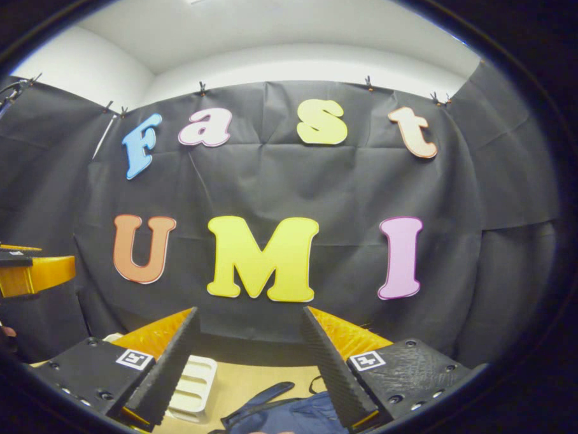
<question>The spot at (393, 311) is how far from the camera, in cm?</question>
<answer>Somewhere near 58.1 cm.</answer>
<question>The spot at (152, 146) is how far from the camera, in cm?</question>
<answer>Somewhere near 78.8 cm.</answer>
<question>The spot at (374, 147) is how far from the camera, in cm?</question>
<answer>Somewhere near 71.3 cm.</answer>
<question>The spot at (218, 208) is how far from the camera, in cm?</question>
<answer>Somewhere near 70.7 cm.</answer>
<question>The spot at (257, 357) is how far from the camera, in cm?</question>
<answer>Somewhere near 58.5 cm.</answer>
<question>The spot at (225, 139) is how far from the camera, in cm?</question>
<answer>Somewhere near 77.5 cm.</answer>
